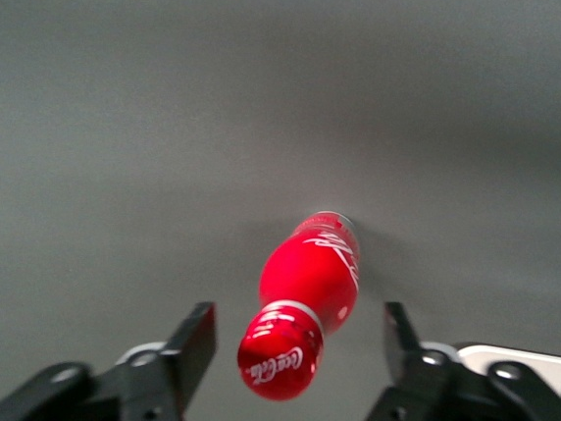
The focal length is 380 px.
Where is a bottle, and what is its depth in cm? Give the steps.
Location: (308, 283)
Edges: (259, 284), (340, 325)
Span in pixels = sqrt((340 - 259)^2 + (325 - 284)^2) = 91 px
True span ≈ 3.8 cm
Depth = focal length * true span / span in pixels = 380 * 3.8 / 91 = 15.9 cm
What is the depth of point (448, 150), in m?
0.297
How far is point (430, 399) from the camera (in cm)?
7.9
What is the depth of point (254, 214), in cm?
30.9
